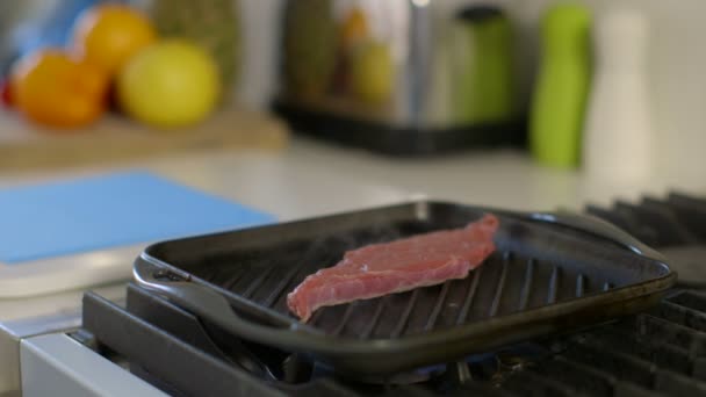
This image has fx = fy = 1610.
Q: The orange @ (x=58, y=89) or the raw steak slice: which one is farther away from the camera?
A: orange
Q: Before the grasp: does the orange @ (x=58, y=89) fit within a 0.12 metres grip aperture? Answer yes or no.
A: Yes
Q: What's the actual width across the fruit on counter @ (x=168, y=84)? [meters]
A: 0.10
